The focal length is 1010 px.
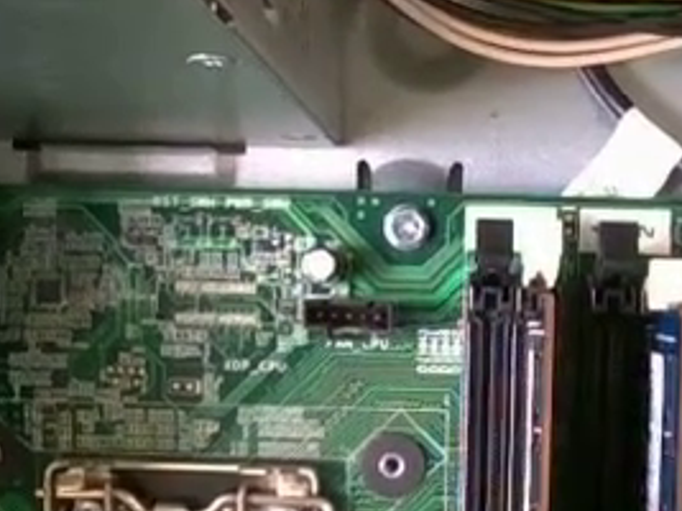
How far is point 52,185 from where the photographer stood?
7.58 inches

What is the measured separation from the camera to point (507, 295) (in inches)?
6.30

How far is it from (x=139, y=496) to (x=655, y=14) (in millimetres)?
127

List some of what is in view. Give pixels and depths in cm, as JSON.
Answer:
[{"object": "motherboard", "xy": [172, 343], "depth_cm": 18.8}, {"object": "white latch", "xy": [537, 241], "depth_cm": 16.6}]

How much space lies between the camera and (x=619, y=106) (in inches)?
7.17

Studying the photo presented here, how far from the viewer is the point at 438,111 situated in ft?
0.633

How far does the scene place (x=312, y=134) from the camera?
0.578ft

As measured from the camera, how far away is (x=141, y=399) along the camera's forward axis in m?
0.188

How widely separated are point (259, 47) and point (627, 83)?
0.094 meters

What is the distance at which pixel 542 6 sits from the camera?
177 millimetres

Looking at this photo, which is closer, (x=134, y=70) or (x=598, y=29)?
(x=134, y=70)

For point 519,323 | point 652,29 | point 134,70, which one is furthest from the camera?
point 652,29

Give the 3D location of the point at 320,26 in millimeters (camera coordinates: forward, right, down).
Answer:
(164, -3, -36)

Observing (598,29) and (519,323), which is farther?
(598,29)

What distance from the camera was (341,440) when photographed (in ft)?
0.604

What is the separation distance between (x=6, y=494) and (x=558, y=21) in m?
0.132

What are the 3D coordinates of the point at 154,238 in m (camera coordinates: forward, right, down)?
(0.189, -0.033, -0.003)

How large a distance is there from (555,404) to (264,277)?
0.061 metres
